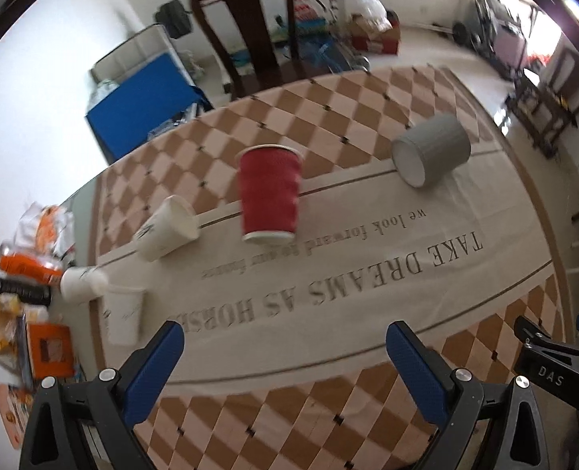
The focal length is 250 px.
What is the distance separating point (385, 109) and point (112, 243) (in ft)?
1.86

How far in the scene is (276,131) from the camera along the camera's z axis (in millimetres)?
396

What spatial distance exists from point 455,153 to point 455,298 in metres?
0.20

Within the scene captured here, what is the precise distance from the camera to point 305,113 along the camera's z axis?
1.313 feet

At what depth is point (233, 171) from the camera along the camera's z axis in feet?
1.26

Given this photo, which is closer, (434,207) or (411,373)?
(411,373)

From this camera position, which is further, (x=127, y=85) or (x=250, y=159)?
(x=127, y=85)

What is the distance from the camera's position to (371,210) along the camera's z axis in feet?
1.07

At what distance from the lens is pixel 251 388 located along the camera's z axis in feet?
0.90

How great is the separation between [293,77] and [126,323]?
1081mm

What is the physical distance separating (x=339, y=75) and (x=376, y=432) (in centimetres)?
61.3

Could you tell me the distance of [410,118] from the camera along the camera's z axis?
0.37 meters

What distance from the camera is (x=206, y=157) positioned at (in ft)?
1.32

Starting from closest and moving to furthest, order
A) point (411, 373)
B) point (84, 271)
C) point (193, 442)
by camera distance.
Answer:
point (411, 373), point (193, 442), point (84, 271)

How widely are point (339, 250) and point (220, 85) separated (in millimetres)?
1870

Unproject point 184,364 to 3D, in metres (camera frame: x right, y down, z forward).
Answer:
(-0.151, 0.185, 0.296)

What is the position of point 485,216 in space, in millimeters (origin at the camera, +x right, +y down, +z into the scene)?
(305, -34, 293)

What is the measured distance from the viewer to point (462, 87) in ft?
1.25

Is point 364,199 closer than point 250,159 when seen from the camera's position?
No

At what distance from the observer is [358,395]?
0.25 m

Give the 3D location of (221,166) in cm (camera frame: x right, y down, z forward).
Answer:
(-11.3, -11.6, 39.1)

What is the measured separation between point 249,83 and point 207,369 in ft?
3.62

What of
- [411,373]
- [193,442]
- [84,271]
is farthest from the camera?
[84,271]
